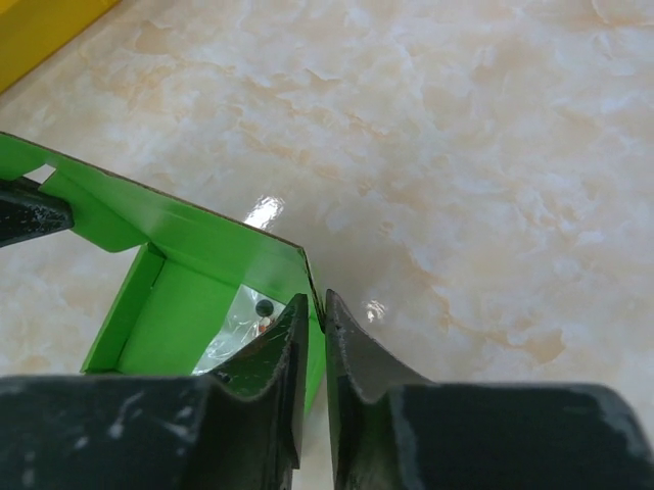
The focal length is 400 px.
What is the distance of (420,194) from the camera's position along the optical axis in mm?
242

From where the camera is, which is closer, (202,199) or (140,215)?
(140,215)

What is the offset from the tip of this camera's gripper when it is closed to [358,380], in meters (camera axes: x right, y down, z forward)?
(0.009, 0.004, -0.075)

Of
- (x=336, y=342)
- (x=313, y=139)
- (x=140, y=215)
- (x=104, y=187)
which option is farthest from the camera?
(x=313, y=139)

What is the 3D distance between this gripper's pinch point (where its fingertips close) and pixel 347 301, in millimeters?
89

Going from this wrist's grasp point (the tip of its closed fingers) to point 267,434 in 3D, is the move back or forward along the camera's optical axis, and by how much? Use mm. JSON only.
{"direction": "back", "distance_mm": 100}

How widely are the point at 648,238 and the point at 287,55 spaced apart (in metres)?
0.250

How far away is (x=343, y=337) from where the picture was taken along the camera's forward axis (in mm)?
100

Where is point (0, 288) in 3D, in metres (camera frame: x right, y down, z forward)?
(-0.237, 0.029, 0.288)

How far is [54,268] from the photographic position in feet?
0.926

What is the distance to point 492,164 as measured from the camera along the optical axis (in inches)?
9.34

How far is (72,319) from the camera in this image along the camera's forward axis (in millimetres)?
270

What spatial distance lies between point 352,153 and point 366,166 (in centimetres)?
1.3

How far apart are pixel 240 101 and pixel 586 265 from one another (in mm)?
241

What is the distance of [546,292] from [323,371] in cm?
12.9

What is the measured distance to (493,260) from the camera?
22.5cm

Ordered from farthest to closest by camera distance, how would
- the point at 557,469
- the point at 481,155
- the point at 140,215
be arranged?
the point at 481,155, the point at 140,215, the point at 557,469

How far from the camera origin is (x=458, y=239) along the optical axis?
0.231 meters

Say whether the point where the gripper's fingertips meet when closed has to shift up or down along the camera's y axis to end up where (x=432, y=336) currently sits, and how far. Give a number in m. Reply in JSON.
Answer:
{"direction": "down", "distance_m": 0.029}

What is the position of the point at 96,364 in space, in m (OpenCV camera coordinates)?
(-0.136, 0.069, 0.234)

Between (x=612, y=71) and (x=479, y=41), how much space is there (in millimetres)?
80

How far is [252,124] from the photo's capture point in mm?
276

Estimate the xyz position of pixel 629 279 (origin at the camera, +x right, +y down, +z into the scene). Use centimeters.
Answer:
(16.0, 1.6, 20.9)

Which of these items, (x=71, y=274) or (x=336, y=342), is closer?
(x=336, y=342)

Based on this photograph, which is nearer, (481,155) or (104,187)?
(104,187)

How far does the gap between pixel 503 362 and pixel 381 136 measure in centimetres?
15.1

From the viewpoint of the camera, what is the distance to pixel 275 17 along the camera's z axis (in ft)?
0.964
